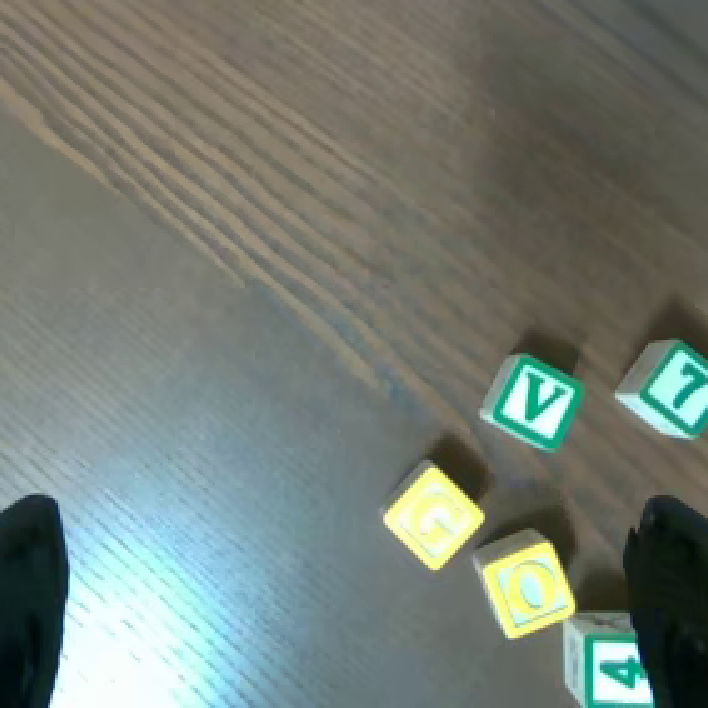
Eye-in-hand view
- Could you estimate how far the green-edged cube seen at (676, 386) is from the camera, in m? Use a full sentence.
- From the lens, the green-edged cube seen at (676, 386) is about 0.331 metres away.
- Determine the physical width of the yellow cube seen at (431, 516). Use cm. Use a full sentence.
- The physical width of the yellow cube seen at (431, 516) comes out to 3.4 centimetres.
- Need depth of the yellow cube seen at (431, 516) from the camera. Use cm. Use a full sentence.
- Relative to the camera, the yellow cube seen at (431, 516) sits at a depth of 32.3 centimetres.
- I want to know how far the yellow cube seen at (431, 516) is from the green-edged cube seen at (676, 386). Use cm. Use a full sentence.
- From the yellow cube seen at (431, 516) to the green-edged cube seen at (676, 386) it is 11.3 centimetres.
